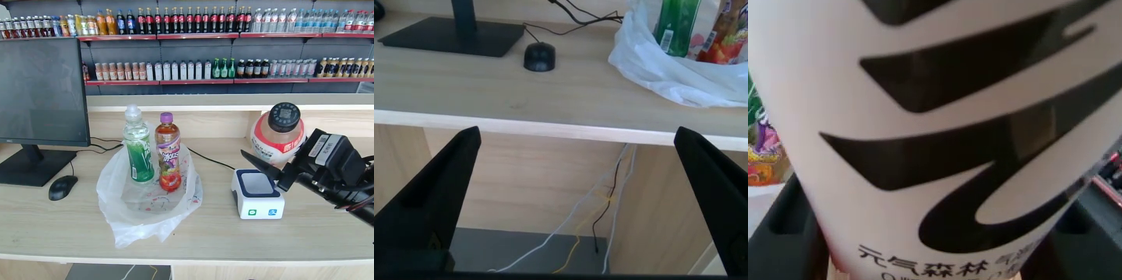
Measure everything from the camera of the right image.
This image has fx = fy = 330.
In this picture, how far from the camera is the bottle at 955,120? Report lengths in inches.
1.8 inches

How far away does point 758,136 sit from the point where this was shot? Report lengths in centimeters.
28.6 centimeters

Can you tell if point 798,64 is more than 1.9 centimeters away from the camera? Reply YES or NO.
YES

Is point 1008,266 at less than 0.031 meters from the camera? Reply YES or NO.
NO

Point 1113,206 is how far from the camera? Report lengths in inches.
75.4 inches

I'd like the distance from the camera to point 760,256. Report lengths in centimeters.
6.9 centimeters

